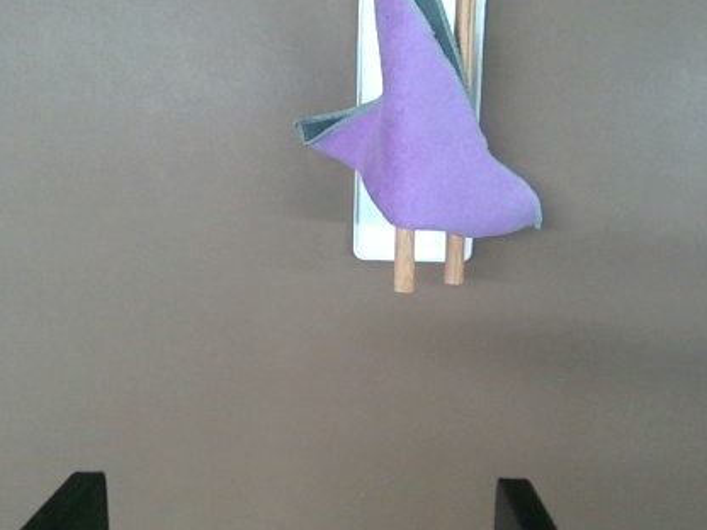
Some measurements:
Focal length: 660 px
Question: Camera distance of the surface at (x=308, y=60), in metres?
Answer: 0.573 metres

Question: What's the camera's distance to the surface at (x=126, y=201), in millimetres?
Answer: 601 millimetres

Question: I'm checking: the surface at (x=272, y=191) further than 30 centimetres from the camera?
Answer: yes

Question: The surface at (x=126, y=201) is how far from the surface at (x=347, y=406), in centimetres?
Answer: 28.2 centimetres

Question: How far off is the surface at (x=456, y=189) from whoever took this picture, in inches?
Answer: 18.5 inches

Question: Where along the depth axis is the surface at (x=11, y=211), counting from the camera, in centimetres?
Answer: 60.5 centimetres

